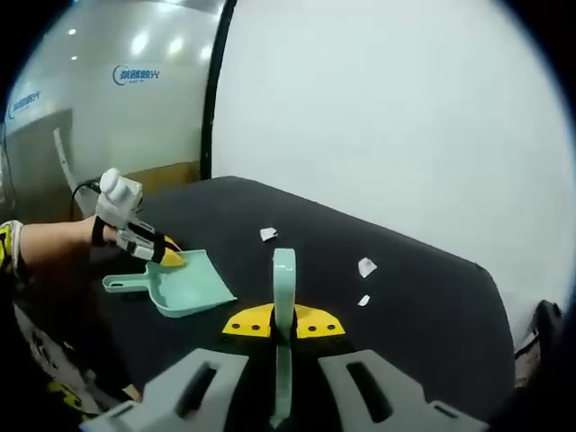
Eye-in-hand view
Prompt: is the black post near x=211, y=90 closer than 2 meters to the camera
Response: yes

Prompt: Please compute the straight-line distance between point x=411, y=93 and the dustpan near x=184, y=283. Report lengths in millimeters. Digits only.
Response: 719

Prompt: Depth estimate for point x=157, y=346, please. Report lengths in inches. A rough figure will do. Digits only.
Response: 6

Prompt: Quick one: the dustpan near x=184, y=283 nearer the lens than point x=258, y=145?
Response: yes

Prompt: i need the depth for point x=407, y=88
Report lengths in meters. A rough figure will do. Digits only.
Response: 0.38

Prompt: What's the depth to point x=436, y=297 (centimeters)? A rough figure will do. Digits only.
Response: 27

